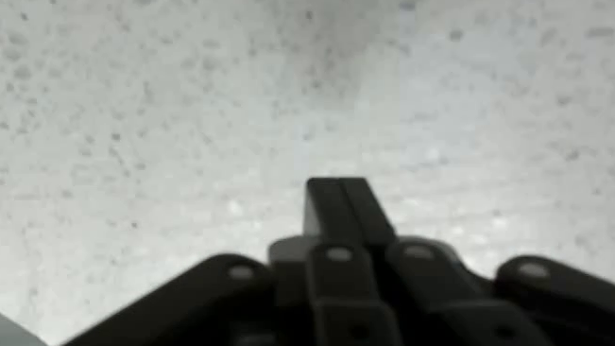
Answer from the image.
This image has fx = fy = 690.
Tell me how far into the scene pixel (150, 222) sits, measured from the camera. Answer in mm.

216mm

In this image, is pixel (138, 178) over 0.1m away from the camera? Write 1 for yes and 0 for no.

1

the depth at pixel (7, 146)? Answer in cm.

19.4cm

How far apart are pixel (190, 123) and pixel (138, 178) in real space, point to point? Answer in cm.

2.8cm

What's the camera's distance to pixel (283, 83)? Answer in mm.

178mm

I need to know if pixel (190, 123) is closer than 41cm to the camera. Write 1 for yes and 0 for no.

1

